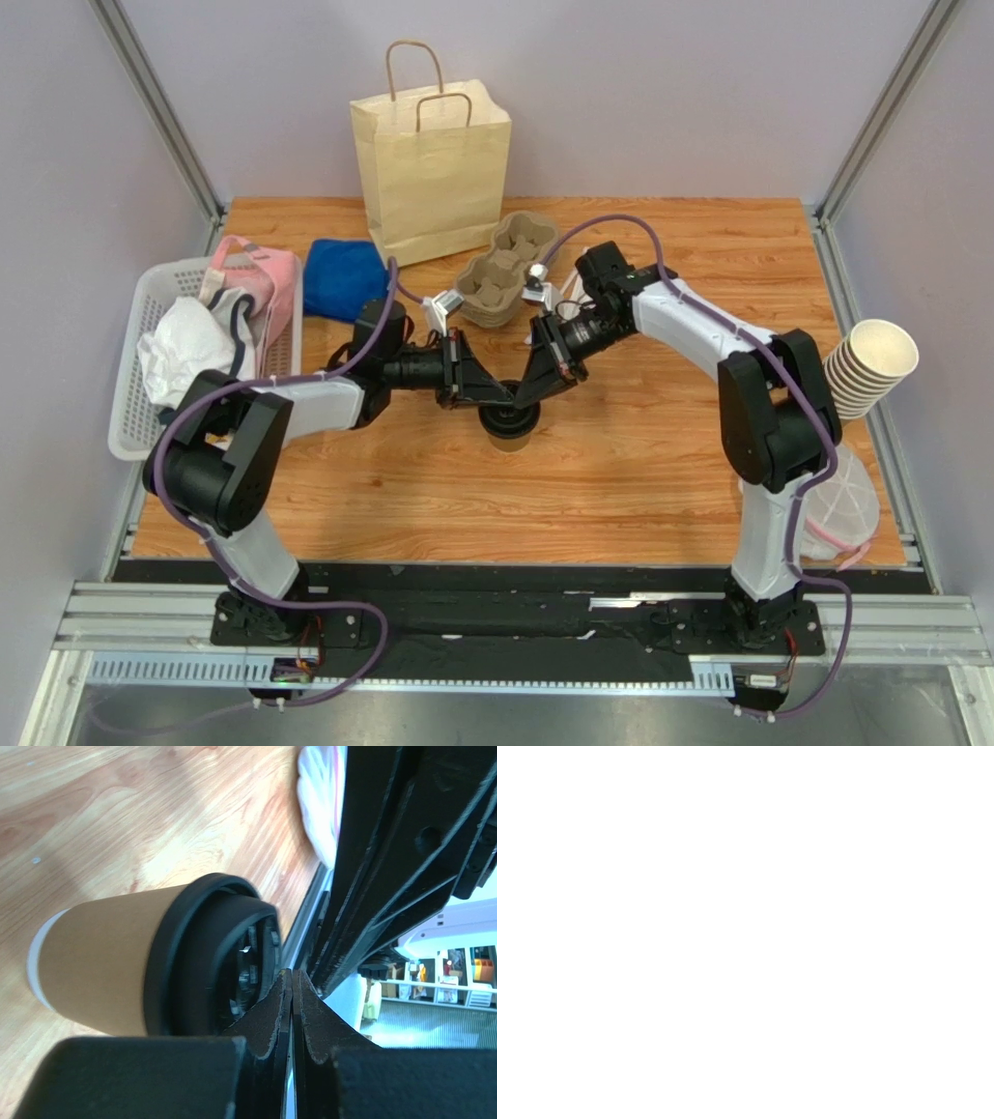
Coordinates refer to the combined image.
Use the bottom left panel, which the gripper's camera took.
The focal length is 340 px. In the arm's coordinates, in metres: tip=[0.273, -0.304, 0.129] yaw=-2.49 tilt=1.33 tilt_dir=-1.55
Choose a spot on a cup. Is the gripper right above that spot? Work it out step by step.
Cup: pixel (102, 959)
Spot straight below the gripper: (98, 968)
Offset right in the image ≈ -0.045 m
Offset up in the image ≈ 0.008 m
Image right, in the arm's axes = (cos(yaw), sin(yaw)) = (cos(-2.49), sin(-2.49)) = (-0.795, -0.606)
Image up, in the arm's axes = (-sin(yaw), cos(yaw)) = (0.606, -0.795)
Move = offset right × image right + offset up × image up = -0.045 × (-0.795, -0.606) + 0.008 × (0.606, -0.795) = (0.041, 0.021) m
New position = tip + move = (0.273, -0.304) + (0.041, 0.021) = (0.314, -0.283) m
Length of the move = √(0.041² + 0.021²) = 0.046 m
Lined up (within 0.02 m)? 0.046 ≥ 0.02, so no
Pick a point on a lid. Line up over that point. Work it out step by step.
Lid: pixel (218, 956)
Spot straight below the gripper: (98, 968)
Offset right in the image ≈ -0.039 m, after correcting for the viewing angle (in raw pixels, the point is right of the landing spot)
Offset up in the image ≈ 0.011 m
Image right, in the arm's axes = (cos(yaw), sin(yaw)) = (cos(-2.49), sin(-2.49)) = (-0.795, -0.606)
Image up, in the arm's axes = (-sin(yaw), cos(yaw)) = (0.606, -0.795)
Move = offset right × image right + offset up × image up = -0.039 × (-0.795, -0.606) + 0.011 × (0.606, -0.795) = (0.038, 0.015) m
New position = tip + move = (0.273, -0.304) + (0.038, 0.015) = (0.311, -0.289) m
Length of the move = √(0.038² + 0.015²) = 0.041 m
Lined up already (within 0.02 m)? 0.041 ≥ 0.02, so no
